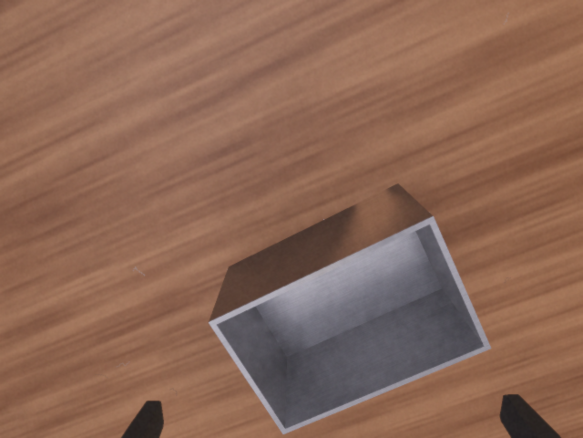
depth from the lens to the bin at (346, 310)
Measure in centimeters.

That's 21.3 centimeters.

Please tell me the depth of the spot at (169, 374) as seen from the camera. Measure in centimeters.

I'd estimate 22.9 centimeters.

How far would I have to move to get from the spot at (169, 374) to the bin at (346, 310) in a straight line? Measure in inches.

Around 4.1 inches, point to point.

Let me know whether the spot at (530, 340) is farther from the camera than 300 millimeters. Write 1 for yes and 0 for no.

0

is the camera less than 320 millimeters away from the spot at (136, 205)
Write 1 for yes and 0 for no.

1

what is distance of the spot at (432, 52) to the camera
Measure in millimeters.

About 178 millimeters.

